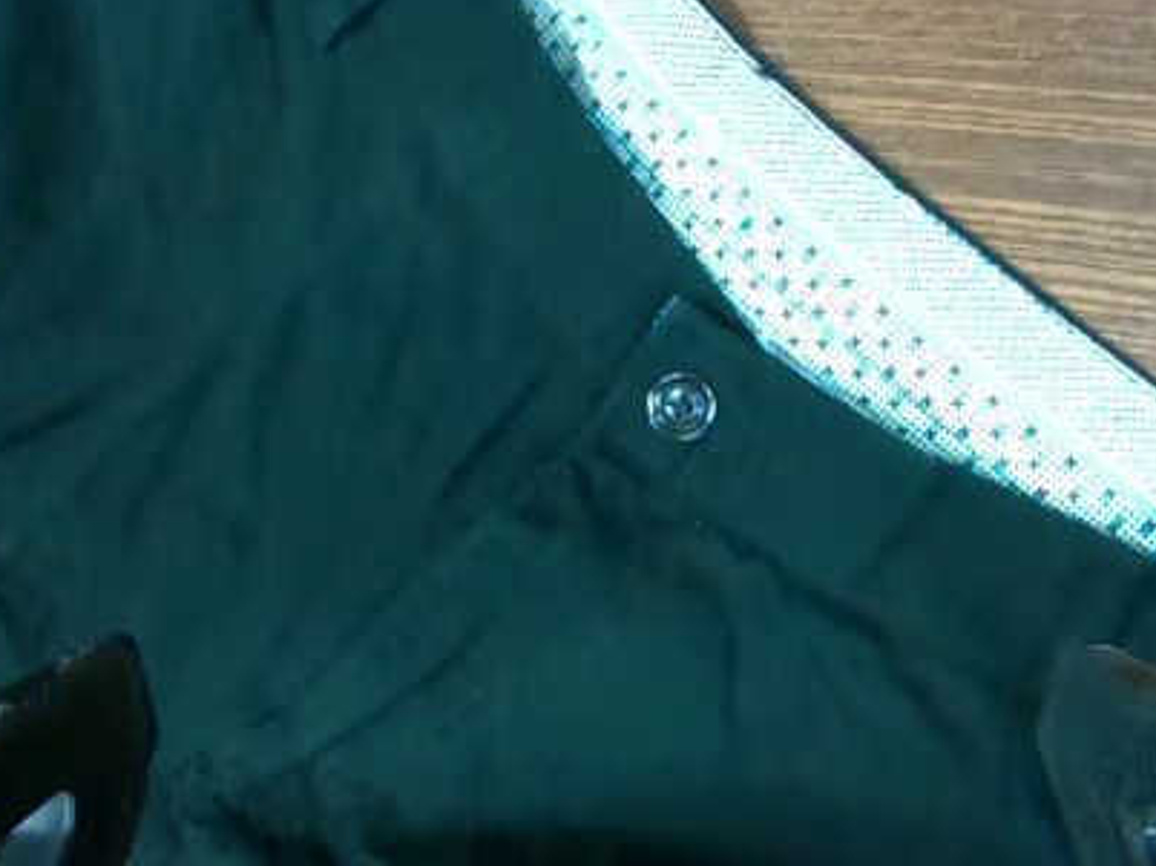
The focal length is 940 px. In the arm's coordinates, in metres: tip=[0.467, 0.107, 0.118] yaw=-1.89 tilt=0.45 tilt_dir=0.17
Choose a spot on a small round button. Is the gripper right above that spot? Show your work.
Small round button: pixel (680, 401)
Spot straight below the gripper: (740, 477)
Gap right in the picture ≈ -0.014 m
Gap up in the picture ≈ 0.017 m
Picture right, in the arm's axes = (cos(yaw), sin(yaw)) = (cos(-1.89), sin(-1.89)) = (-0.314, -0.949)
Picture up, in the arm's axes = (-sin(yaw), cos(yaw)) = (0.949, -0.314)
Move = gap right · picture right + gap up · picture up = -0.014 · (-0.314, -0.949) + 0.017 · (0.949, -0.314) = (0.021, 0.008) m
Goal = tip + move = (0.467, 0.107) + (0.021, 0.008) = (0.488, 0.115) m
Length of the move = √(0.021² + 0.008²) = 0.022 m
Lined up (within 0.02 m)? 0.022 ≥ 0.02, so no
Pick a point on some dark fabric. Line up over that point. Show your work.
Dark fabric: pixel (202, 266)
Spot straight below the gripper: (740, 477)
Gap right in the picture ≈ -0.145 m
Gap up in the picture ≈ 0.050 m
Picture right, in the arm's axes = (cos(yaw), sin(yaw)) = (cos(-1.89), sin(-1.89)) = (-0.314, -0.949)
Picture up, in the arm's axes = (-sin(yaw), cos(yaw)) = (0.949, -0.314)
Move = gap right · picture right + gap up · picture up = -0.145 · (-0.314, -0.949) + 0.050 · (0.949, -0.314) = (0.093, 0.122) m
Goal = tip + move = (0.467, 0.107) + (0.093, 0.122) = (0.560, 0.229) m
Length of the move = √(0.093² + 0.122²) = 0.153 m
Lined up already (within 0.02 m)? 0.153 ≥ 0.02, so no
